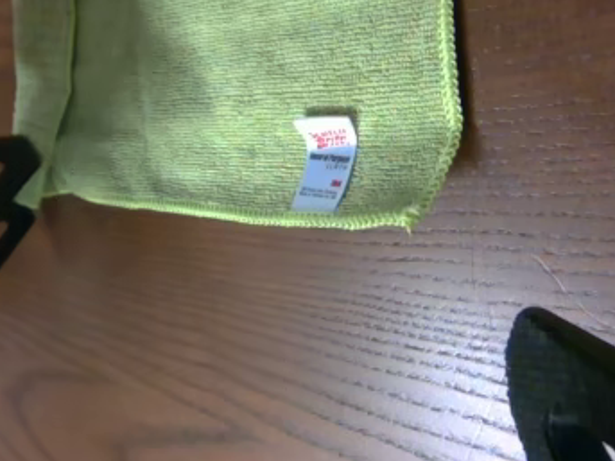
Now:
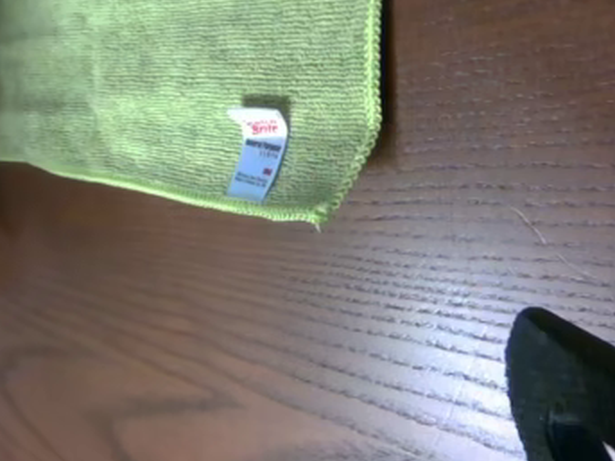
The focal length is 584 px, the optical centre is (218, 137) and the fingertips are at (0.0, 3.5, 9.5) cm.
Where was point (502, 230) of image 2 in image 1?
[522, 276]
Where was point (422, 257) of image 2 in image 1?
[442, 299]
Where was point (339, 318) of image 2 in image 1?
[359, 356]
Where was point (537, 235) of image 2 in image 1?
[556, 283]
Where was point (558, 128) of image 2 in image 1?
[578, 179]
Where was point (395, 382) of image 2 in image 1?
[413, 423]
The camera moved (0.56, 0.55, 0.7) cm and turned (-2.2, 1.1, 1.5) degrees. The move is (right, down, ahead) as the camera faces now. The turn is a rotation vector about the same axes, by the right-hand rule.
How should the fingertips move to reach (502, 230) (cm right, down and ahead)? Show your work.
Same point in image 1: (522, 276)
Lens distortion: small
With the camera's turn undone = (522, 276) rotated by (2.2, -1.1, -1.5) degrees = (509, 244)
Shift in y = 244 − 230 = 14 px
Pixels from centre = 244 − 137 = 107 px
Depth = (focal length × move down − pixels from centre × move ahead) / shift = (584 × 0.55 − 107 × 0.7) / 14 = (321.2 − 74.9) / 14 = 246.3 / 14 = 17.6 cm
Right of the camera = (x − centre x) × depth / focal length = (502 − 218) × 17.6 / 584 = 8.6 cm
Down from the camera = (y − centre y) × depth / focal length = (230 − 137) × 17.6 / 584 = 2.8 cm
From the fingertips = (right, down, depth) − fingertips = (8.6, 2.8, 17.6) − (0.0, 3.5, 9.5) = (8.6, -0.7, 8.1) cm
Between the fingers? no
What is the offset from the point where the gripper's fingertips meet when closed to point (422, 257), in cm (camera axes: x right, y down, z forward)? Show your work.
Same point in image 1: (442, 299)
Lens distortion: small, but the point shifts too little to triangulate reliably
Estimated depth ≈ 18.5 cm
Right of the camera = (x − centre x) × depth / focal length = (422 − 218) × 18.5 / 584 = 6.5 cm
Down from the camera = (y − centre y) × depth / focal length = (257 − 137) × 18.5 / 584 = 3.8 cm
From the fingertips = (right, down, depth) − fingertips = (6.5, 3.8, 18.5) − (0.0, 3.5, 9.5) = (6.5, 0.3, 9.0) cm
Between the fingers? no
